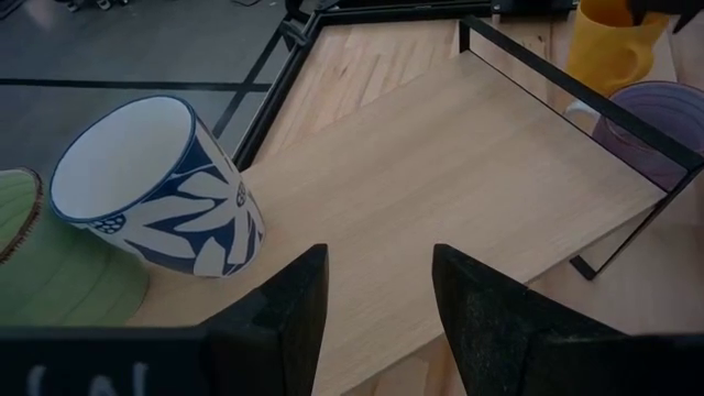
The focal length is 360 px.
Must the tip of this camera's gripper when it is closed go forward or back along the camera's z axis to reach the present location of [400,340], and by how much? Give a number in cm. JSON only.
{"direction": "forward", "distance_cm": 9.7}

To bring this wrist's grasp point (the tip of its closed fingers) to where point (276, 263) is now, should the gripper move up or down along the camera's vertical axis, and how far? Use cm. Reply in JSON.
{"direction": "down", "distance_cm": 2.5}

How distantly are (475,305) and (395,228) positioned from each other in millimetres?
169

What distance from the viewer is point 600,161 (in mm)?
236

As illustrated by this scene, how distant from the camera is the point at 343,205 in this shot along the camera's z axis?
0.874 feet

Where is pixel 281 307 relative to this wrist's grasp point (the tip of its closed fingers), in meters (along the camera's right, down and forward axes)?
(-0.024, 0.001, -0.043)

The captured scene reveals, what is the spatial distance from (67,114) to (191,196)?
2.940m

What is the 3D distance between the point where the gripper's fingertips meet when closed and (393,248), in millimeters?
130

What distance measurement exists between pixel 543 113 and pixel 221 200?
0.238 metres

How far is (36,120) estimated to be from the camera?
243.4 centimetres

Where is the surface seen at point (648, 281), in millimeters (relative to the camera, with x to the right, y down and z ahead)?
(272, 73, 325)

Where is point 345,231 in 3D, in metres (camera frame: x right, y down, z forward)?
(-0.006, 0.021, 0.253)

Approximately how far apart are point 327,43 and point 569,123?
489mm

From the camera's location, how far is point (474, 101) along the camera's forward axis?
11.44 inches

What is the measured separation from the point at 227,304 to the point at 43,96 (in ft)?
10.929

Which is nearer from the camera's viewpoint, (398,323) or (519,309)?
(519,309)

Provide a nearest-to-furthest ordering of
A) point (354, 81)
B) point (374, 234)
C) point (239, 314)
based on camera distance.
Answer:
point (239, 314) → point (374, 234) → point (354, 81)

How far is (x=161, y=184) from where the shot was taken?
166 millimetres

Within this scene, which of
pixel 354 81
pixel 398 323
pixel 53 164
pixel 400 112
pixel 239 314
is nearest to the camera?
pixel 239 314

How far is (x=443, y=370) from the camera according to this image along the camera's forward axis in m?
0.323

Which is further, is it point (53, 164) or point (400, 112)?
point (53, 164)

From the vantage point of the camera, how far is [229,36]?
249.4 cm

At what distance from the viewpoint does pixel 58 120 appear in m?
2.373

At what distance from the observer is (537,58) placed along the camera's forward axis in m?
0.255

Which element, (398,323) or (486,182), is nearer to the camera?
(398,323)

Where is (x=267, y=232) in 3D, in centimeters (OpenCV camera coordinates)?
(-6.5, 2.3, 26.8)

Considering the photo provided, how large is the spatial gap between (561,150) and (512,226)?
0.071 meters
